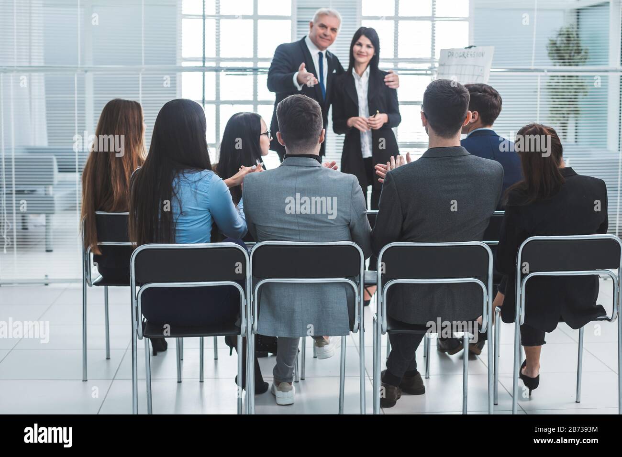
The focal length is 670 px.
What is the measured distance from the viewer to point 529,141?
266 cm

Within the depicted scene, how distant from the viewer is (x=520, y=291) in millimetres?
2547

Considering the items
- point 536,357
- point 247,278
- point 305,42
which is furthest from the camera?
point 305,42

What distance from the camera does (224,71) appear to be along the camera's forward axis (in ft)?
16.0

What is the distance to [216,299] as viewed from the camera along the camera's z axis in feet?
8.20

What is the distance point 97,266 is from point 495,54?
3275mm

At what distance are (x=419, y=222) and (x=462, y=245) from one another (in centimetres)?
22

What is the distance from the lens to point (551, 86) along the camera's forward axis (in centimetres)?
504

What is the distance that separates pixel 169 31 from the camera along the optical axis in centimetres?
490

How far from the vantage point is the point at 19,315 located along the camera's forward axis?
165 inches

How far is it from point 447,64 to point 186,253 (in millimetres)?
2881

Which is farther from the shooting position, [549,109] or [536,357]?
[549,109]

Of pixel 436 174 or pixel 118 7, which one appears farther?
pixel 118 7

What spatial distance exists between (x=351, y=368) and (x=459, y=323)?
99cm

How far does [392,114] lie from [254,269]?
211 cm

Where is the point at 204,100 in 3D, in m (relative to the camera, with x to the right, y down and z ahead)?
(-0.78, -0.93, 4.90)

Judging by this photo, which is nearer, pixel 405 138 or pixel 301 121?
pixel 301 121

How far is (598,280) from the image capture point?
105 inches

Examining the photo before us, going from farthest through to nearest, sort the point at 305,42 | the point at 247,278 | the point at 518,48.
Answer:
the point at 518,48
the point at 305,42
the point at 247,278

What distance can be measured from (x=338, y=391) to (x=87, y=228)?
4.46ft

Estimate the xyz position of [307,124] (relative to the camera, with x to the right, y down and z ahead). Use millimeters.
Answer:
(-13, -385, 2492)

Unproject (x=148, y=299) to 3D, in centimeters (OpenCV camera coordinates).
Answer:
(-60, 26, 249)

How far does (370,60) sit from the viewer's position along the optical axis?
410 centimetres
